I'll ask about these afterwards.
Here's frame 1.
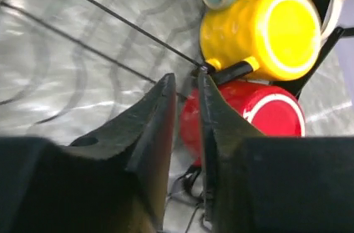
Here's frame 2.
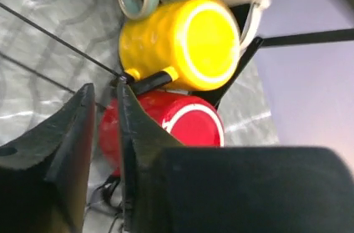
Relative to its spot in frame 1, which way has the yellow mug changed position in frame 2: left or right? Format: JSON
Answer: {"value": "left"}
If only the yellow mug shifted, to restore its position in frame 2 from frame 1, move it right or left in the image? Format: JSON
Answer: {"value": "left"}
